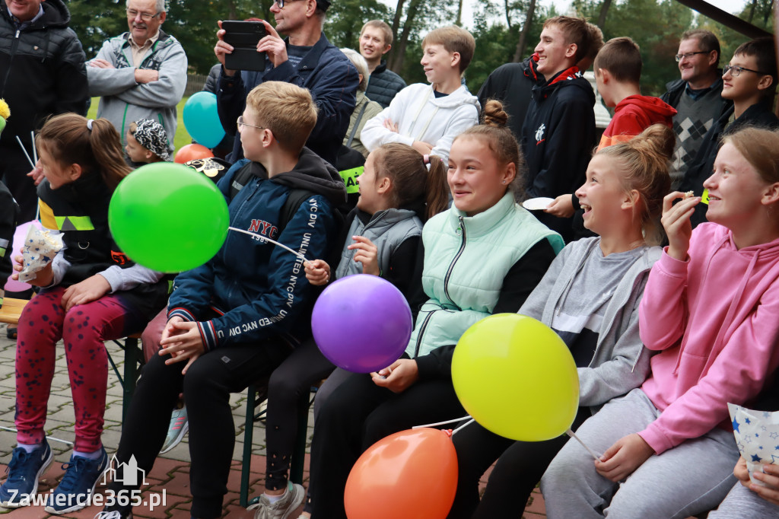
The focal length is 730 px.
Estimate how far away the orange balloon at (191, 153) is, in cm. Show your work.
Endpoints: (173, 160), (212, 151)
Actual size ≈ 27.3 cm
Apparent size = √((212 − 173)² + (160 − 151)²) = 40 px
Depth = focal length × actual size / apparent size = 730 × 27.3 / 40 = 498.2 cm
